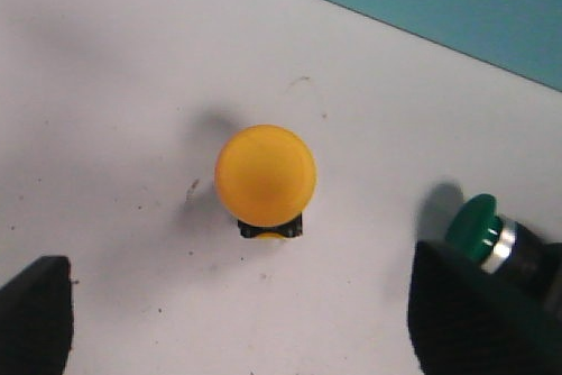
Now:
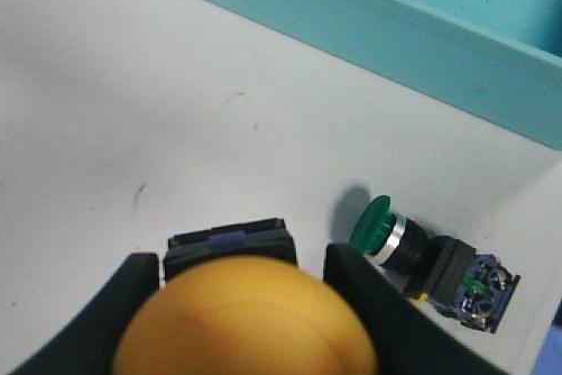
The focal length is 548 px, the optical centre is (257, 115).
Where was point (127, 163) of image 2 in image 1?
[178, 157]
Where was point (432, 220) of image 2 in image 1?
[542, 225]
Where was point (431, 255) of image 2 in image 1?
[549, 267]
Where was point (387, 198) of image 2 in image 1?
[491, 197]
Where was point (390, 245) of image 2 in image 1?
[498, 255]
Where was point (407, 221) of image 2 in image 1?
[517, 226]
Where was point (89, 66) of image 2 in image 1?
[135, 50]
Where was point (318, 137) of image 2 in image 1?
[397, 127]
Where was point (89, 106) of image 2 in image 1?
[135, 93]
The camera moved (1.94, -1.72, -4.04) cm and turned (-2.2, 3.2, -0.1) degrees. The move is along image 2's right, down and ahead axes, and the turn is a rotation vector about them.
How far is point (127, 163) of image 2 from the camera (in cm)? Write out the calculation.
Match in image 1: (178, 157)
Lens distortion: small
With the camera's turn undone = (178, 157) rotated by (2.2, -3.2, 0.1) degrees = (147, 136)
Parallax in y = 136 - 163 = -27 px
Pixels from centre = 136 - 115 = 21 px
Depth = (focal length · move down - pixels from centre · move ahead) / parallax = (548 · (-1.72) - 21 · (-4.04)) / (-27) = (-942.56 - (-84.84)) / (-27) = -857.72 / (-27) = 31.8 cm
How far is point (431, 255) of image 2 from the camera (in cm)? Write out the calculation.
Match in image 1: (549, 267)
Lens distortion: small
With the camera's turn undone = (549, 267) rotated by (2.2, -3.2, 0.1) degrees = (508, 241)
Parallax in x = 508 - 431 = 77 px
Pixels from centre = 508 - 257 = 251 px
Depth = (focal length · move right - pixels from centre · move ahead) / parallax = (548 · 1.94 - 251 · (-4.04)) / 77 = (1063.12 - (-1014.04)) / 77 = 2077.16 / 77 = 27.0 cm
